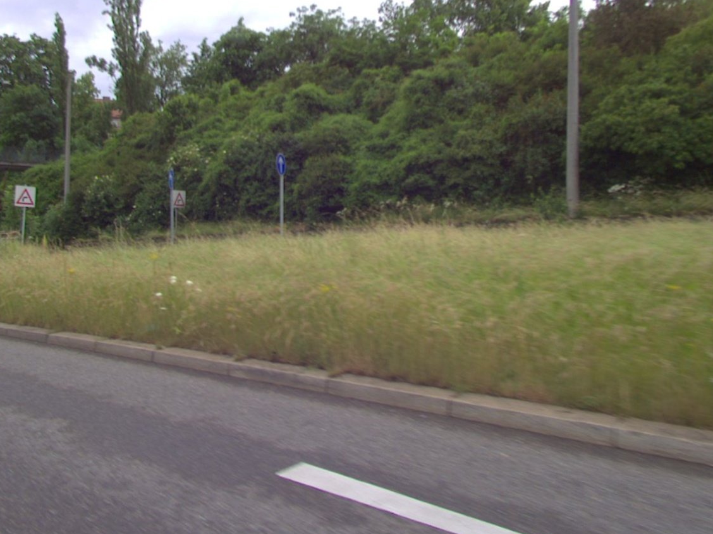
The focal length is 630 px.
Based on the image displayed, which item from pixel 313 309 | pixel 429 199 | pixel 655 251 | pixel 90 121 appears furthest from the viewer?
pixel 90 121

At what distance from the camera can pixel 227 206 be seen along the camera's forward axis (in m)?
32.8

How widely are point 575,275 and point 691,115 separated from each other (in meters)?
16.0

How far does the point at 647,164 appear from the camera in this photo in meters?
20.6

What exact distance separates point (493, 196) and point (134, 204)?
21909 millimetres

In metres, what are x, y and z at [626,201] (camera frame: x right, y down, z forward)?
(8.23, -2.01, 20.50)

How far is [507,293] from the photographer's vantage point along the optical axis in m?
6.95

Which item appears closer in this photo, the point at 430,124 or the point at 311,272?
the point at 311,272

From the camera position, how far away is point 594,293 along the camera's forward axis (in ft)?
21.1

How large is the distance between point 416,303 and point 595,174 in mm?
18148

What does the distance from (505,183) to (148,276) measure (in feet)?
58.8

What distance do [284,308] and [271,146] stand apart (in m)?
25.0

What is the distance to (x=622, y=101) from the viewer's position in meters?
21.2

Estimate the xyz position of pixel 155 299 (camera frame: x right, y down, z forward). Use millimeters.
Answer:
(-2395, 382, 7346)

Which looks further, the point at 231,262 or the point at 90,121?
the point at 90,121

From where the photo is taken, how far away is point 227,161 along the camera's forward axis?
106 feet

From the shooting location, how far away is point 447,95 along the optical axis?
2812 centimetres

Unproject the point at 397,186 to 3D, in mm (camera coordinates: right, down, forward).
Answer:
(1680, -3294, 26635)

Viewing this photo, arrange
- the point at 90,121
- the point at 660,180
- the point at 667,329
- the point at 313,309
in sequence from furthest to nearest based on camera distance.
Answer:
the point at 90,121 > the point at 660,180 > the point at 313,309 > the point at 667,329

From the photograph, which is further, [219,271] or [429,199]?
[429,199]

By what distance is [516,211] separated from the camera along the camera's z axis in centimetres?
2270

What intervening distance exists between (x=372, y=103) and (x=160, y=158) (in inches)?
606

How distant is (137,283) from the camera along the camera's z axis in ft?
28.5
